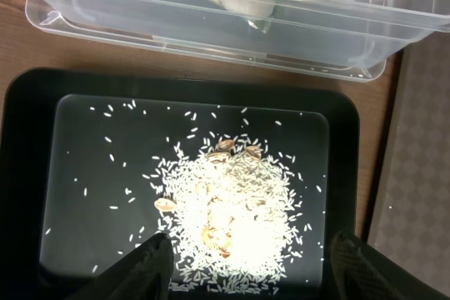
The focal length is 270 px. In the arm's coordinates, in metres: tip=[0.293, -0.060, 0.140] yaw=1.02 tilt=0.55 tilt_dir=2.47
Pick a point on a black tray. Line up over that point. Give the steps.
Black tray: at (37, 90)
Going straight down, the gripper lands at: (235, 202)
Gap right in the picture ≈ -0.162 m
Gap up in the picture ≈ 0.090 m
Picture right, in the arm's axes = (cos(yaw), sin(yaw)) = (cos(1.02), sin(1.02)) = (0.523, 0.852)
Picture up, in the arm's axes = (-sin(yaw), cos(yaw)) = (-0.852, 0.523)
Move = gap right × picture right + gap up × picture up = -0.162 × (0.523, 0.852) + 0.090 × (-0.852, 0.523) = (-0.161, -0.091) m
Goal = tip + move = (0.293, -0.060) + (-0.161, -0.091) = (0.132, -0.151) m
Length of the move = √((-0.161)² + (-0.091)²) = 0.185 m
Lined up to begin with (within 0.02 m)? 0.185 ≥ 0.02, so no
